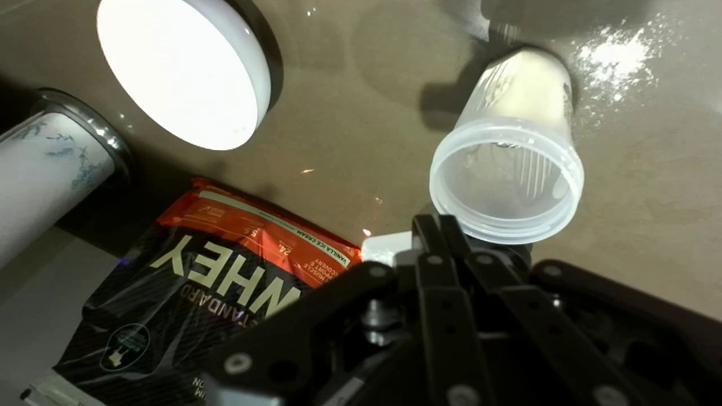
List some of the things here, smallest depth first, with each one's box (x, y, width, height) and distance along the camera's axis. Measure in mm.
small white plastic object: [429, 48, 155, 197], 296 mm
white round lid: [429, 117, 155, 128], 297 mm
small white plastic object: [97, 0, 174, 151], 367 mm
whey protein bag: [23, 180, 337, 226], 505 mm
white cylindrical container: [0, 91, 128, 177], 566 mm

